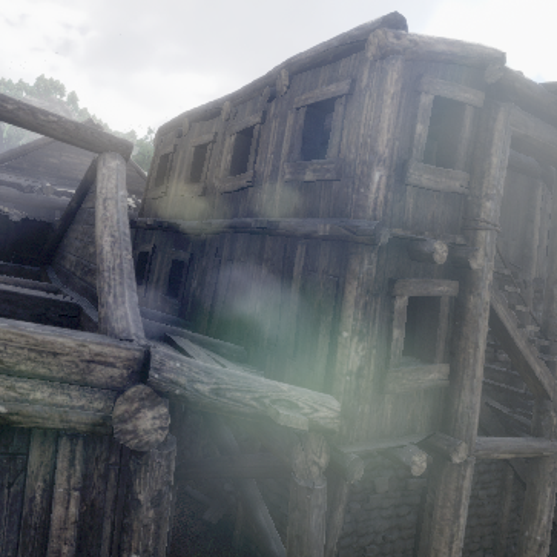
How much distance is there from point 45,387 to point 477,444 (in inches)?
251

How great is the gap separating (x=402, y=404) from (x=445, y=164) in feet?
11.7

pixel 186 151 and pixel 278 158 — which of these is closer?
pixel 278 158

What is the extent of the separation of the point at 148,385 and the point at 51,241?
743 cm

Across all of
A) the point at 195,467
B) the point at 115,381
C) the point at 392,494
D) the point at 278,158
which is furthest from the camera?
the point at 392,494

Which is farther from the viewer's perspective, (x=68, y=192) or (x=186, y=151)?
(x=68, y=192)

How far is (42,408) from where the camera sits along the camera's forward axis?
4041 mm

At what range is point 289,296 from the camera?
25.0 feet

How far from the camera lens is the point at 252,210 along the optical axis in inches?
349

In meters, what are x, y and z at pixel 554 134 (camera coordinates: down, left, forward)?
(-2.34, -4.34, 8.32)

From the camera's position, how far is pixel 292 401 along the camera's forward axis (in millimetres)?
5456

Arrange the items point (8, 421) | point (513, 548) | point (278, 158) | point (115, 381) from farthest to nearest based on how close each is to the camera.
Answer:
point (513, 548) → point (278, 158) → point (115, 381) → point (8, 421)

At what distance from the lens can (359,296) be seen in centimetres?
652

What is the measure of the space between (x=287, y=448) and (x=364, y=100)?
4.62m

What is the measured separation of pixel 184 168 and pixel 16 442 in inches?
351

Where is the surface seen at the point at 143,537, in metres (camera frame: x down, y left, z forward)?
(2.39, 1.28, 4.59)

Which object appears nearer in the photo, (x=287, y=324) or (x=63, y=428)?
(x=63, y=428)

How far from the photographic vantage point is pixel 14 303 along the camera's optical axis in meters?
5.91

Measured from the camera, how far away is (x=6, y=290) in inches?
231

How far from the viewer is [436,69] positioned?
7111 mm

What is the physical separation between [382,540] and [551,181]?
8.85 metres

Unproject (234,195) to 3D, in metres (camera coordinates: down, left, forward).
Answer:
(-1.66, 0.92, 9.55)

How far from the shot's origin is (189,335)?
7.16 metres
